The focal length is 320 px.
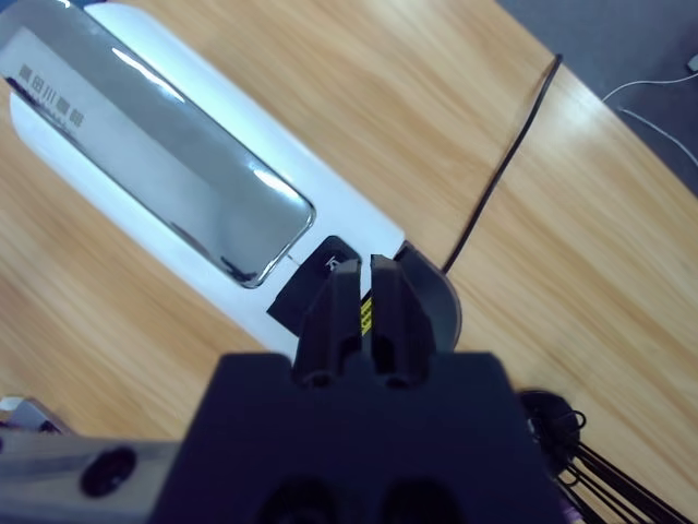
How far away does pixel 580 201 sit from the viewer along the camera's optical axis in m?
0.37

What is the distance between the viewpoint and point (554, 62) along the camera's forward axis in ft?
1.22

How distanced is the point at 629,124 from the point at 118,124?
5.088ft

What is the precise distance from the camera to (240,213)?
5.69 inches

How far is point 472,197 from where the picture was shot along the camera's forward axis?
1.211 ft

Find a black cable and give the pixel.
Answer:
(503, 165)

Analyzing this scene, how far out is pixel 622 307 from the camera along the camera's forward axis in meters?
0.38

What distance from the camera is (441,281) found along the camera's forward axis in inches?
7.95

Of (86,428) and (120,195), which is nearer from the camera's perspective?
(120,195)

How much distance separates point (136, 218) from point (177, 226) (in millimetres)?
23

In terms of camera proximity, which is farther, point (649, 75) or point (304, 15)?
point (649, 75)

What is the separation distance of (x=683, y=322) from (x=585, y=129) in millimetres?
262

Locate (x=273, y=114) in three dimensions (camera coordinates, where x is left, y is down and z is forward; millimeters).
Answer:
(94, -180, 358)

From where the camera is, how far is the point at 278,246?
0.477 feet

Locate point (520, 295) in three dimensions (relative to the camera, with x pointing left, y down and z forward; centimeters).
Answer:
(-18.8, 2.1, 37.4)

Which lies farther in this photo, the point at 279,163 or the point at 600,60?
the point at 600,60

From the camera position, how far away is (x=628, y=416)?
0.38 m

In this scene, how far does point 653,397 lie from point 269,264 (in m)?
0.49
